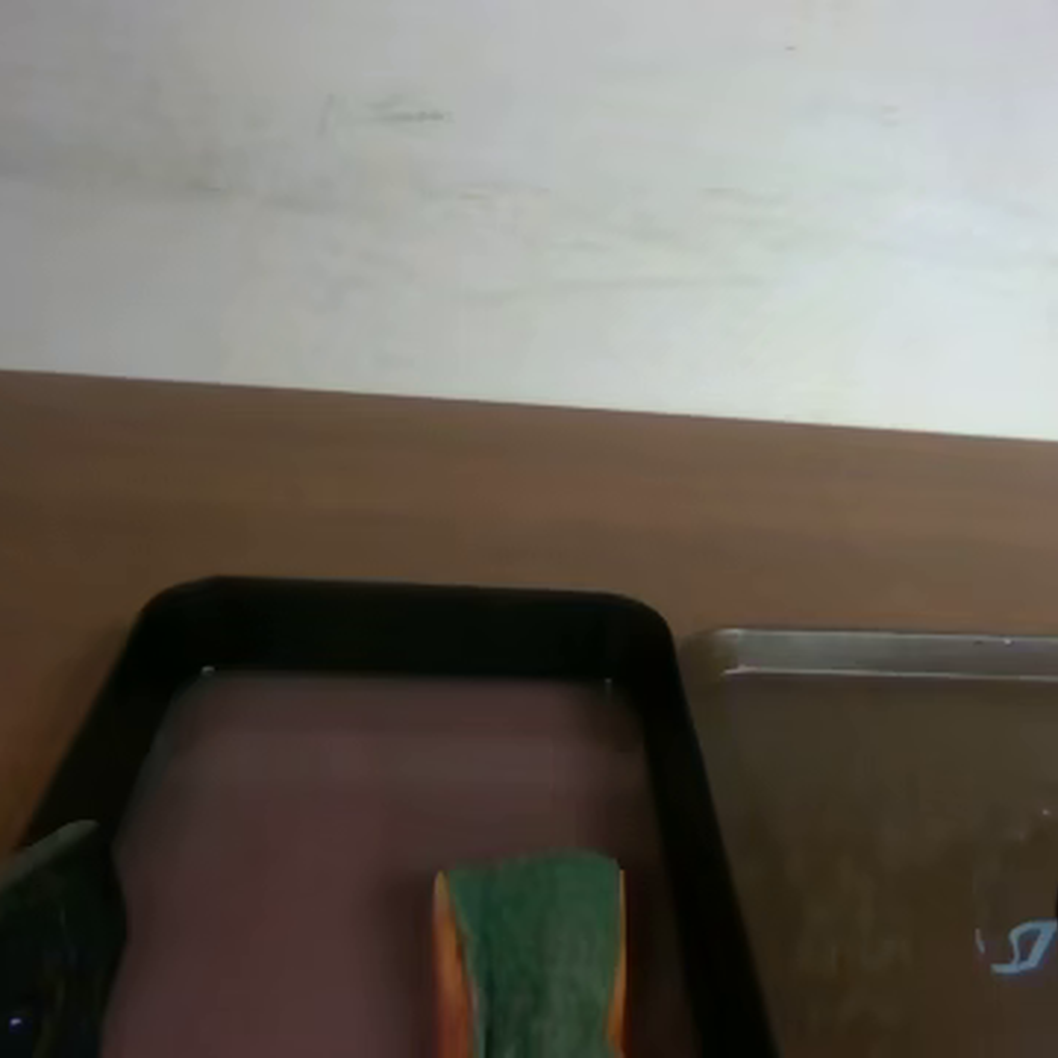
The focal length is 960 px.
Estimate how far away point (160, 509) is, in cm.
46.4
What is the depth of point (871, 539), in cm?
51.9
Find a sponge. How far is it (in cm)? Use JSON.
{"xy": [527, 912], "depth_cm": 25.4}
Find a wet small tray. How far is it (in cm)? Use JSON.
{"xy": [912, 753], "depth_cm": 37.0}
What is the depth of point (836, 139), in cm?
56.5
